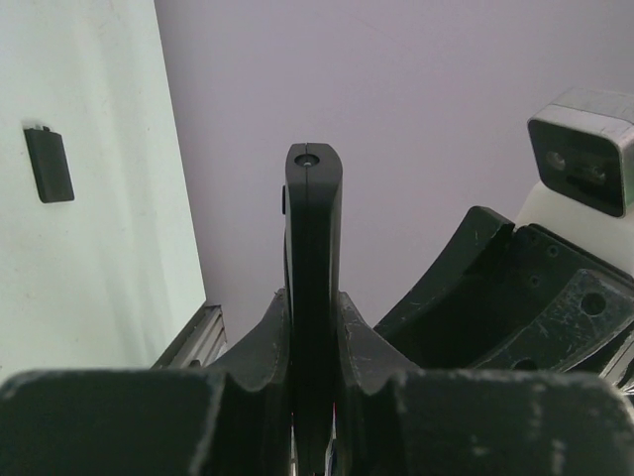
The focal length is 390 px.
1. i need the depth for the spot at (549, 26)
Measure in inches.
28.9
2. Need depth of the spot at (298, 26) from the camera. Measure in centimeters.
71.1
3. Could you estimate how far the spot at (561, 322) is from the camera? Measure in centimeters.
14.3
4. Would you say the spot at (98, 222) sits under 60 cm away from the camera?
Yes
